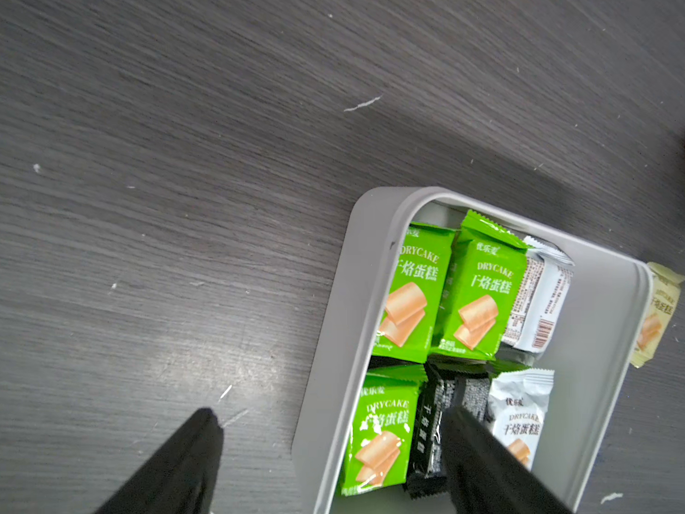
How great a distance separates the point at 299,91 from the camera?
162mm

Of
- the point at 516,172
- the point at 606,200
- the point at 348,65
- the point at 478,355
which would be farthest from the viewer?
the point at 606,200

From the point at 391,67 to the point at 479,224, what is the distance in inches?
3.86

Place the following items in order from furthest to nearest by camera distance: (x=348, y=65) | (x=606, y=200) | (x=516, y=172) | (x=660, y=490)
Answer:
(x=660, y=490) > (x=606, y=200) > (x=516, y=172) > (x=348, y=65)

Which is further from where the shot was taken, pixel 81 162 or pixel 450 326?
pixel 450 326

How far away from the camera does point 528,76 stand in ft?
0.697

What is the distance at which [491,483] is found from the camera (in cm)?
7.4

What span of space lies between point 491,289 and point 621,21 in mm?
213

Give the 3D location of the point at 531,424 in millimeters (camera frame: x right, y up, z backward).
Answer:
(128, -107, -221)

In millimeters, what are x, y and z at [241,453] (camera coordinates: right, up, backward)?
(-62, -112, -185)

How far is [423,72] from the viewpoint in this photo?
185 millimetres

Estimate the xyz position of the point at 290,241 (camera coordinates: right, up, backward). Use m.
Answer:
(-0.030, 0.008, -0.174)

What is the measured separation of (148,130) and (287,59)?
0.077m

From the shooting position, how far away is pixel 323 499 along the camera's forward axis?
0.144m

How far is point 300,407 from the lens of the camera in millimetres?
195

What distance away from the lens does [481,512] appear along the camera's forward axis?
8.1cm

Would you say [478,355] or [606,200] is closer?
[478,355]

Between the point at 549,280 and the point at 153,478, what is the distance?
24.7 cm

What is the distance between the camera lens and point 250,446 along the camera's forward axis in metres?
0.187

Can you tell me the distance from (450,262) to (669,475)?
433 millimetres

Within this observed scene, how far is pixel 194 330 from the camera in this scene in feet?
0.534

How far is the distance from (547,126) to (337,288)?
185mm

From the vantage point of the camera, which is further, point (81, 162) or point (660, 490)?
point (660, 490)
